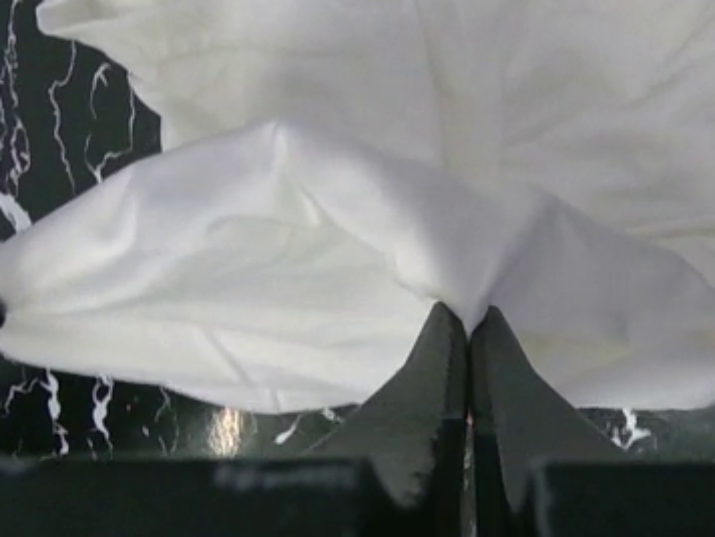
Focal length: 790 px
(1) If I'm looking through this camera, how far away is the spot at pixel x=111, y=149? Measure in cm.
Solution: Estimated at 37.1 cm.
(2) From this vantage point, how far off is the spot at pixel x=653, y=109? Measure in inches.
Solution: The camera is 8.9 in from the spot at pixel x=653, y=109.
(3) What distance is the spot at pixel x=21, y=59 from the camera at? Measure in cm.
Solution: Roughly 37.8 cm from the viewpoint.
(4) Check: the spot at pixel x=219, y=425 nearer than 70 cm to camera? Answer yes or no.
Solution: yes
